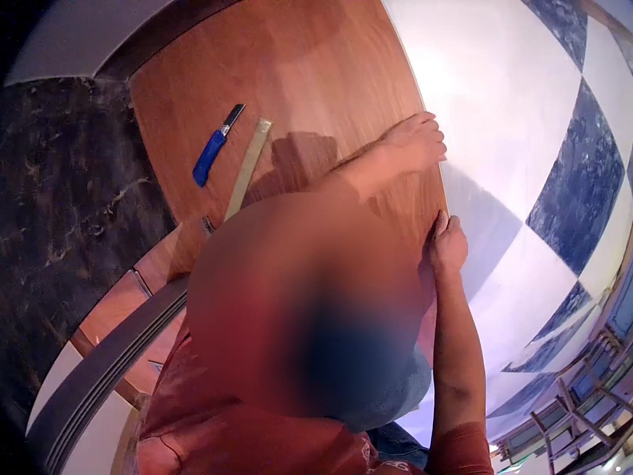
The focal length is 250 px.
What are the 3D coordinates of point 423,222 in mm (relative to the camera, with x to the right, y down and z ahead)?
(227, -34, 487)

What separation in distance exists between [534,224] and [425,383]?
0.63 m

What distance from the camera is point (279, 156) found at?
0.47m

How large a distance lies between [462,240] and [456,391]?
0.997 feet

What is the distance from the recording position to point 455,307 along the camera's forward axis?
1.261 feet

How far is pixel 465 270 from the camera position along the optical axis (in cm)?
59.7

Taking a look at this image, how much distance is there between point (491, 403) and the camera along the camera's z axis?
39.02 inches

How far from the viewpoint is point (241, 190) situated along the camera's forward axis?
483mm

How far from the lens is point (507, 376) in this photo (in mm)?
897

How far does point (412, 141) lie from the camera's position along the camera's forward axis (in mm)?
362

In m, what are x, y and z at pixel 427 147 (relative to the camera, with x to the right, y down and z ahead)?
(0.184, -0.155, 0.364)

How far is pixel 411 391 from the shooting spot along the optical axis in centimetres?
19.1

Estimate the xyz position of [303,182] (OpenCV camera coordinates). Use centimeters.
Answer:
(-2.8, -11.3, 49.4)

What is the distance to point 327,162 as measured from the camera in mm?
477
